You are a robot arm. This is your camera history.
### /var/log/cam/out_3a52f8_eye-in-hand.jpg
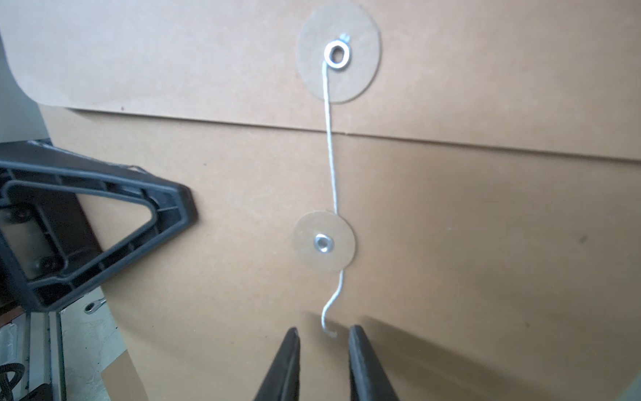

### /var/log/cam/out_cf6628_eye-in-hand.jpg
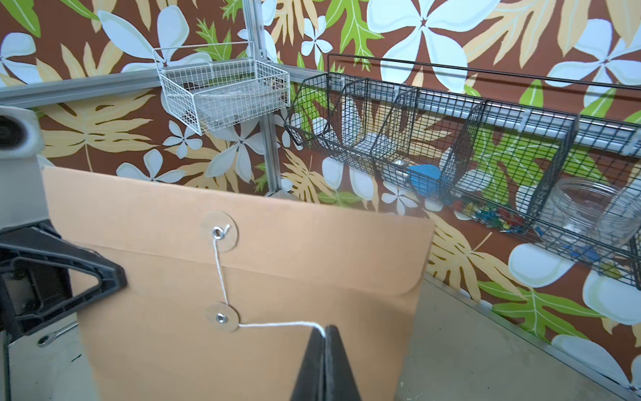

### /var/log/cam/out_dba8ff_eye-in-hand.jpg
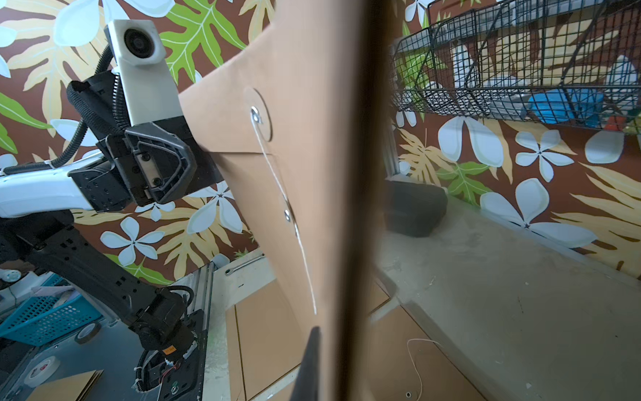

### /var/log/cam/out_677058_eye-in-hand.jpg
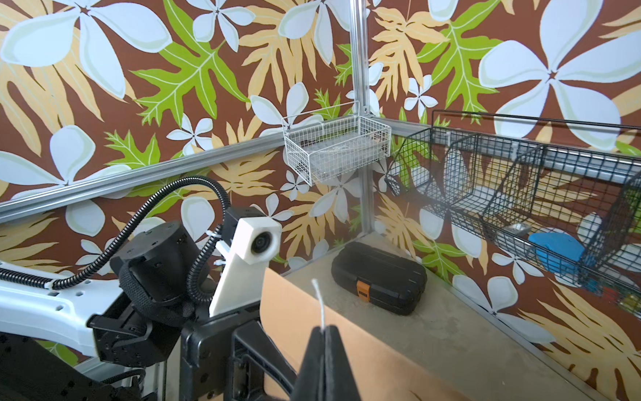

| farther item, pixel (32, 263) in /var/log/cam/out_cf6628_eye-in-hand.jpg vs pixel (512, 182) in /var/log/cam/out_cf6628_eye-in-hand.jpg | pixel (512, 182) in /var/log/cam/out_cf6628_eye-in-hand.jpg |
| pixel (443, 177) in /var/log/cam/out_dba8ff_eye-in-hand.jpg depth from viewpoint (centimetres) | 73 |
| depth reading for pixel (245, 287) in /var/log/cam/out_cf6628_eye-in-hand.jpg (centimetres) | 15 |
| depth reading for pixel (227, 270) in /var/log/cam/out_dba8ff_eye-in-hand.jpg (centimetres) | 76 |
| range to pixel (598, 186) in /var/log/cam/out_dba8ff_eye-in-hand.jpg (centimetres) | 39 |
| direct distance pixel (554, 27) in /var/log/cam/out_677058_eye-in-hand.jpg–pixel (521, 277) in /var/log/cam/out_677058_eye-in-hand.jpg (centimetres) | 43 |
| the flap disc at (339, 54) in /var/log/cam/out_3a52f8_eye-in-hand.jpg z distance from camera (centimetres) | 7 |
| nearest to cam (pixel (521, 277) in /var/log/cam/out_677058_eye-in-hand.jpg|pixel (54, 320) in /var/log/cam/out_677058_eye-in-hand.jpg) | pixel (54, 320) in /var/log/cam/out_677058_eye-in-hand.jpg |
